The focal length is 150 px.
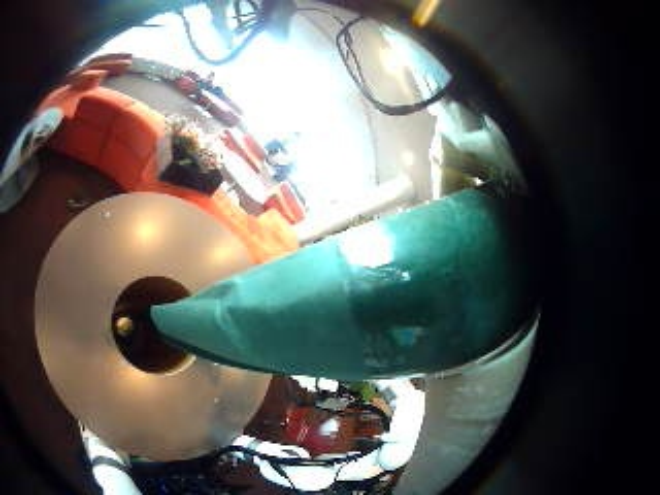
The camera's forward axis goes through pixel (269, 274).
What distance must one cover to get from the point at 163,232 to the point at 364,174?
15.284ft

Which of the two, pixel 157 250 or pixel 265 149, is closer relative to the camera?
pixel 157 250

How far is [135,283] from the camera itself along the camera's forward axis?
0.419 ft

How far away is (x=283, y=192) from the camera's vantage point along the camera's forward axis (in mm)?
3354

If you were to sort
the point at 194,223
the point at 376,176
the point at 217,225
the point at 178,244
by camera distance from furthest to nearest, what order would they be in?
the point at 376,176
the point at 217,225
the point at 194,223
the point at 178,244

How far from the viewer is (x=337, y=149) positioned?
2.903 m

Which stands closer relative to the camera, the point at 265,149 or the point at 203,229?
the point at 203,229

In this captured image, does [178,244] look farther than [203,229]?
No

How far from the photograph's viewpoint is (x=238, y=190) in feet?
8.597

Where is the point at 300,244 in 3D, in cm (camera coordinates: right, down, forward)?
(72.6, -68.5, 340.9)

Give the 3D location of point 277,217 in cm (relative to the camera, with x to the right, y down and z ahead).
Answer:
(16.4, -99.2, 257.6)

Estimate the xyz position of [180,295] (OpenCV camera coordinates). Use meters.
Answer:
(-0.108, 0.027, 0.175)

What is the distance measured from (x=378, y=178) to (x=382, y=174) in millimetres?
200

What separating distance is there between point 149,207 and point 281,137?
3.901 m

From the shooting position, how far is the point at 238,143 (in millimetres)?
2529

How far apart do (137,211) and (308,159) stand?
4.355 metres

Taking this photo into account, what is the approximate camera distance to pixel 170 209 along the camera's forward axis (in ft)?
1.569

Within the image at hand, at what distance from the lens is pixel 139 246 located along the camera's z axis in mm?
359

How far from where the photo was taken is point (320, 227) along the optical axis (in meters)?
3.046

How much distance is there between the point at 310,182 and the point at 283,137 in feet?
4.746

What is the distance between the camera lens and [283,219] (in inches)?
111.99

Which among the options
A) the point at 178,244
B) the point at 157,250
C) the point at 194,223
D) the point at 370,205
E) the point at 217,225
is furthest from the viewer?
the point at 370,205

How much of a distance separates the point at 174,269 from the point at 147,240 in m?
0.123
